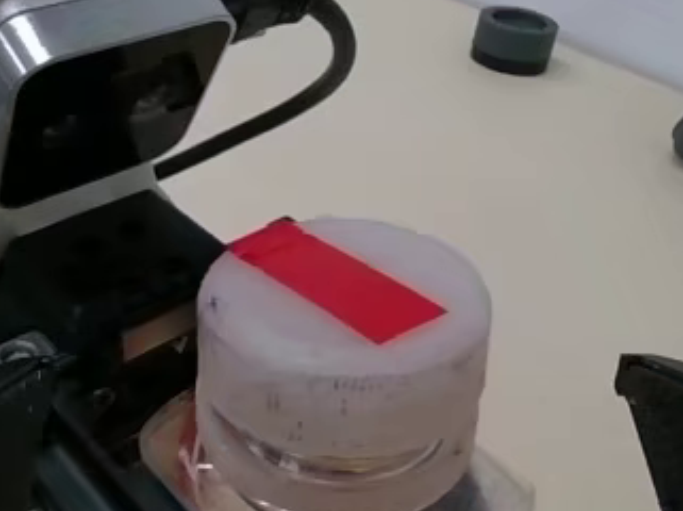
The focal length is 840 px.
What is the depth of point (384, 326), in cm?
11.2
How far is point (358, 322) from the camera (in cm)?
11.3
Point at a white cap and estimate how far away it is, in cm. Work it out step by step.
Location: (337, 429)
Edges: (201, 371), (484, 371)
Size in pixels = 484 - 201 = 283 px
Physical size ≈ 3.9 cm
Distance from the camera = focal length × physical size / size in pixels = 840 × 3.9 / 283 = 11.6 cm
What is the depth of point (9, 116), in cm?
13.1
